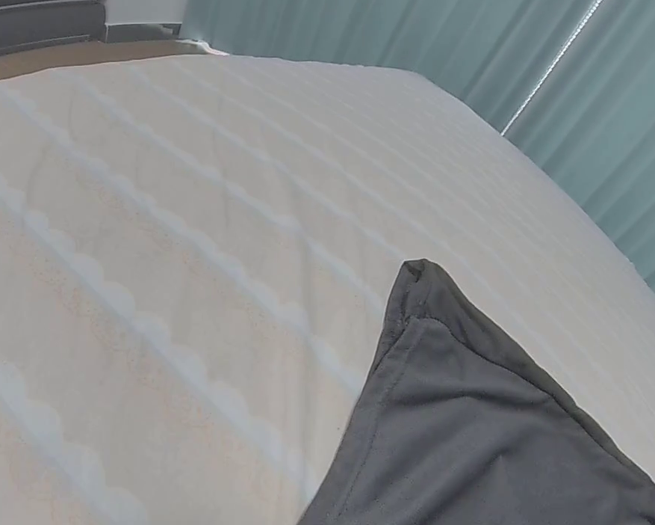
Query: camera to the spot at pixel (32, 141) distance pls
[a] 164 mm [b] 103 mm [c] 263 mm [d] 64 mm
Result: c
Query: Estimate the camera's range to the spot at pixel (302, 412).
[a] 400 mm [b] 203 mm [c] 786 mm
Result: b
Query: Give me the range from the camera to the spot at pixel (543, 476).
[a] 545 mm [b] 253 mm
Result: b
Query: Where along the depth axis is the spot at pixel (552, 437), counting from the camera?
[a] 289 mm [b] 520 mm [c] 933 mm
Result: a
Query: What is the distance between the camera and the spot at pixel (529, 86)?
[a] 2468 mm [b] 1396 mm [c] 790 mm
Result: b
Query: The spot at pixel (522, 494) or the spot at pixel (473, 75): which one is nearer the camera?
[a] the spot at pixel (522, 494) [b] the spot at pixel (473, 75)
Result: a
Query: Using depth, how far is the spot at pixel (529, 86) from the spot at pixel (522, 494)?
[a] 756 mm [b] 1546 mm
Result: b
